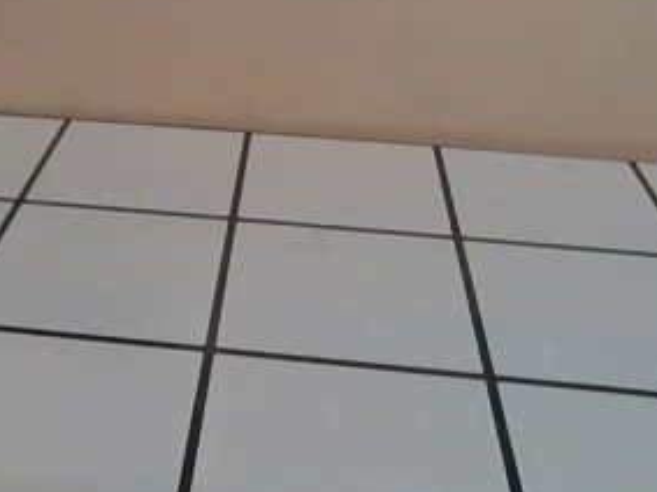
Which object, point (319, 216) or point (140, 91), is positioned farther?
point (140, 91)

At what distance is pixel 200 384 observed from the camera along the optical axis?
31.4 cm

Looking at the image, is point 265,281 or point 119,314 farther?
point 265,281

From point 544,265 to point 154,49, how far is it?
8.96 inches

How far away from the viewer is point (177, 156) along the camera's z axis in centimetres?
47.0

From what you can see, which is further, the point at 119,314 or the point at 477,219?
the point at 477,219

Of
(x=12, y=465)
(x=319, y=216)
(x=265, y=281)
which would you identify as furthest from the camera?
(x=319, y=216)

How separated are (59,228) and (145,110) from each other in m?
0.126

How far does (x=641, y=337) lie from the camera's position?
37.0cm

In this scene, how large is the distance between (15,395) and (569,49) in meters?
0.333

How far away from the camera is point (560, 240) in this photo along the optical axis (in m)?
0.431

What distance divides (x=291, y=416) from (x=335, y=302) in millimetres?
73

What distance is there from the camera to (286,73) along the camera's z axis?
495 millimetres

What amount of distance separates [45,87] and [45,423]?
0.861ft

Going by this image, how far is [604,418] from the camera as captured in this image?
1.065 ft

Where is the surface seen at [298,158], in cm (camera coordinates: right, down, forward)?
(-1.7, -4.5, 48.2)

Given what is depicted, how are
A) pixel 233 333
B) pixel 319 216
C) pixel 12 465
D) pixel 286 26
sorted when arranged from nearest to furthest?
pixel 12 465
pixel 233 333
pixel 319 216
pixel 286 26

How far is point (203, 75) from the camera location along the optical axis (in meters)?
0.494

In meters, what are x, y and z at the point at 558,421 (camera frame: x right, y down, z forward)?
(0.075, 0.059, 0.320)

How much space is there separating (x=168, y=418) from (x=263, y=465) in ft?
0.120

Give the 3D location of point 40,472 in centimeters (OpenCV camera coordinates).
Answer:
(-8.7, 6.9, 26.7)

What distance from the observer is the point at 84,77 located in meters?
0.492

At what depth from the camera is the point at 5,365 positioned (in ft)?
1.016
